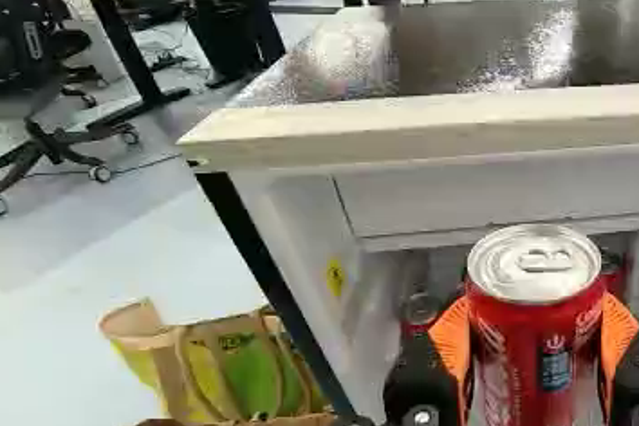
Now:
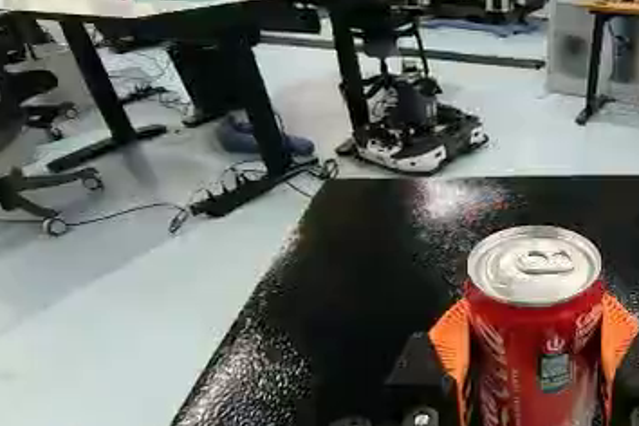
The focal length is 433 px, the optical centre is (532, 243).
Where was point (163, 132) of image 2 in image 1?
[188, 94]
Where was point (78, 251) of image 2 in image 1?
[122, 195]
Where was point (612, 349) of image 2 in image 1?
on the gripper
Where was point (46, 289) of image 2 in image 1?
[100, 225]
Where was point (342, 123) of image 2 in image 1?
hidden
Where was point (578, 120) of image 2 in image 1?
hidden
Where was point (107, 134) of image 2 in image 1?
[137, 98]
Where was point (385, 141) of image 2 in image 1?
hidden
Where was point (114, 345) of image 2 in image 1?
[167, 262]
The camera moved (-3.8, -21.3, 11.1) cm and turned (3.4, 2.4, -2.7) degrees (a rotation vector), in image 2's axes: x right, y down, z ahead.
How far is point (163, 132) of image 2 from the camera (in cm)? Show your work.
Match in image 1: (188, 94)
Lens distortion: too large to triangulate
Estimated depth: about 254.1 cm
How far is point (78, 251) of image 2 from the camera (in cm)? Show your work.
Match in image 1: (122, 195)
Lens distortion: too large to triangulate
Estimated depth: about 160.4 cm
